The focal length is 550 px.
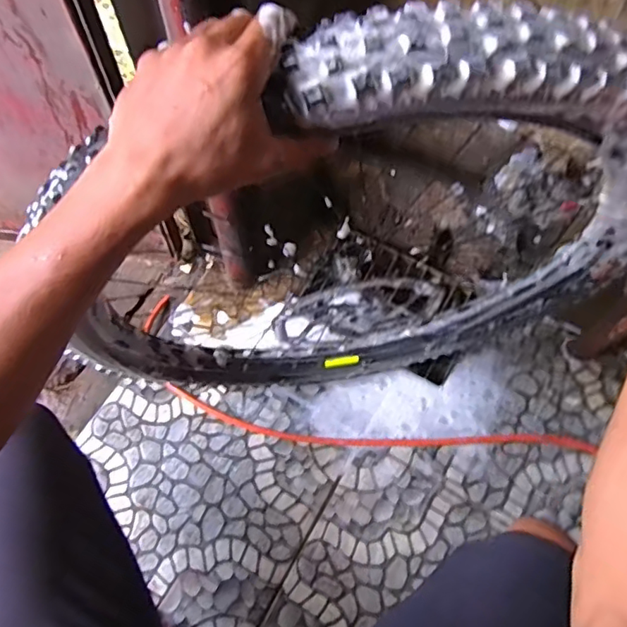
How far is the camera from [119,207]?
0.988 feet

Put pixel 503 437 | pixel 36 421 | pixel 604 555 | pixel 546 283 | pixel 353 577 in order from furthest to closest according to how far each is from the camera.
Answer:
pixel 503 437
pixel 353 577
pixel 546 283
pixel 36 421
pixel 604 555

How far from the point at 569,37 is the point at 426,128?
57.2cm

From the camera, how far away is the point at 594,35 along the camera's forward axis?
0.359m

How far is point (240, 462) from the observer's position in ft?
2.929

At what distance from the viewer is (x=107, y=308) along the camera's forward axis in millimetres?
596

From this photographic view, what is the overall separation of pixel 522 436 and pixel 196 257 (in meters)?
0.652

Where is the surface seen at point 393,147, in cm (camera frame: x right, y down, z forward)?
(13.4, -28.3, 94.5)

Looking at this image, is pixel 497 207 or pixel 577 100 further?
pixel 497 207

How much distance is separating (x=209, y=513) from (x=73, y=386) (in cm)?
33.3

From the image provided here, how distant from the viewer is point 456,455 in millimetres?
916

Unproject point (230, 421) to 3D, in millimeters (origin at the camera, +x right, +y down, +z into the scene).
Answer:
(-140, 178, 918)

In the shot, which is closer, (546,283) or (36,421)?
(36,421)

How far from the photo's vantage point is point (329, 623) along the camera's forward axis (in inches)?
31.83

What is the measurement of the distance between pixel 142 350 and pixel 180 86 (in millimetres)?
471

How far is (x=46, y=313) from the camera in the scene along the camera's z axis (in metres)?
0.307

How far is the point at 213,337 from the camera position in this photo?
0.976m

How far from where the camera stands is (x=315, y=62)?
1.069ft

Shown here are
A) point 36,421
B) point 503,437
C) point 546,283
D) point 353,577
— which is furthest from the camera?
point 503,437

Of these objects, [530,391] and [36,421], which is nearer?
[36,421]

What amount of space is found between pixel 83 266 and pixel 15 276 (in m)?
0.038

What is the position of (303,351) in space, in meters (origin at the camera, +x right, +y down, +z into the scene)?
(-0.018, 0.061, 0.895)

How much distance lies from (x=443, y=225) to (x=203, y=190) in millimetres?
700
